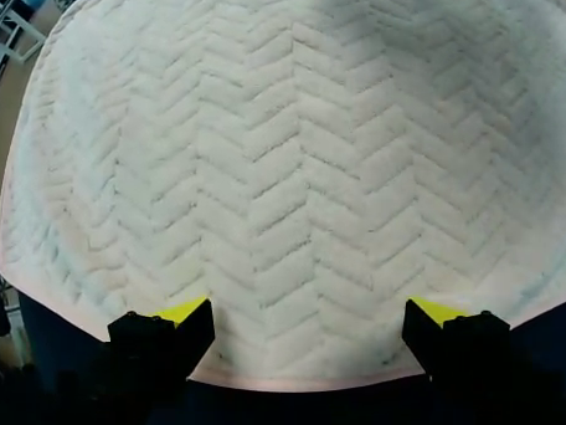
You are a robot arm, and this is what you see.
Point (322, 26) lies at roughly 5 inches from the camera.
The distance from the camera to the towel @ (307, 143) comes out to 5 inches.
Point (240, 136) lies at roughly 5 inches from the camera.
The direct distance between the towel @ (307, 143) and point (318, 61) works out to 2 inches.
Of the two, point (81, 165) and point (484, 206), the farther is point (81, 165).
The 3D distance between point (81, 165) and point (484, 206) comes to 9 inches.
